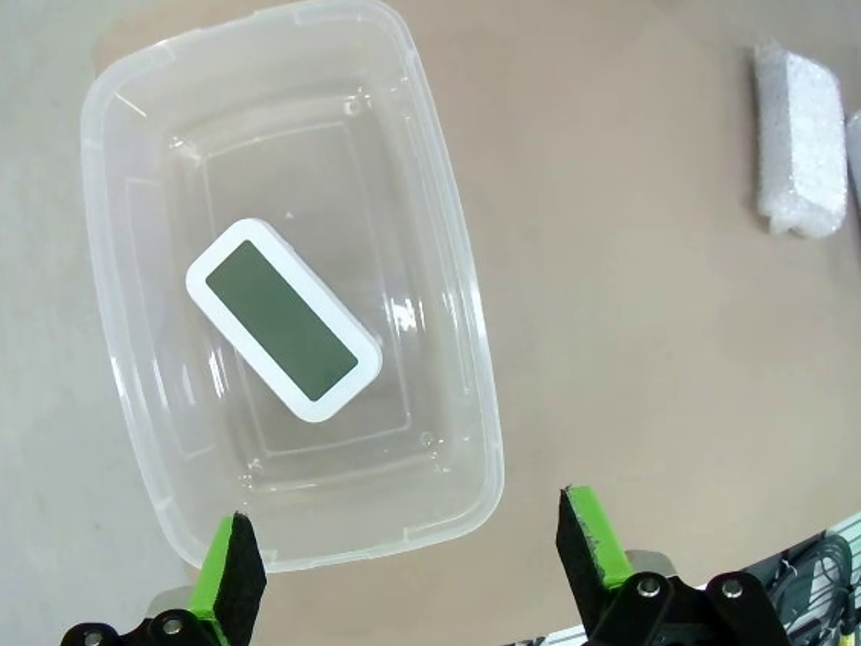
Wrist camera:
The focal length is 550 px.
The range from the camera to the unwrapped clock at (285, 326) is 35.1 centimeters.
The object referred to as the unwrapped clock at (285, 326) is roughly 13.8 centimeters long.
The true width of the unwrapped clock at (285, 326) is 7.2 centimeters.
